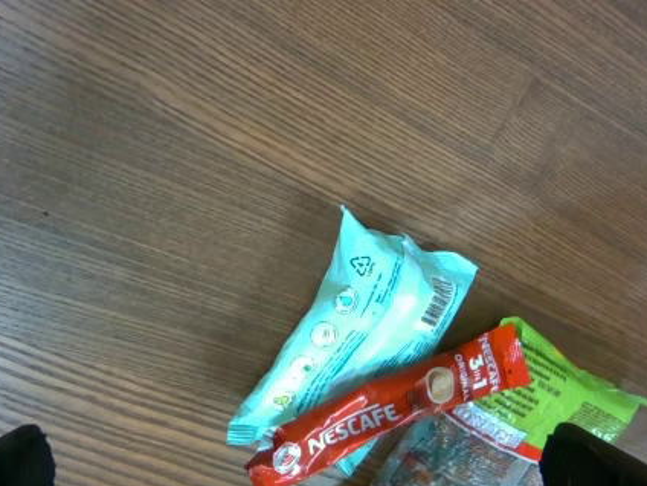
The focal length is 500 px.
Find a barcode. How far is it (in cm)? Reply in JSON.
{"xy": [443, 288], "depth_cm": 24.1}
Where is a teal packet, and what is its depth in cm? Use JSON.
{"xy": [376, 323], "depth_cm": 23.0}
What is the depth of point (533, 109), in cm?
25.2
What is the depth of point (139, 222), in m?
0.224
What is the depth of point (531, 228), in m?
0.273
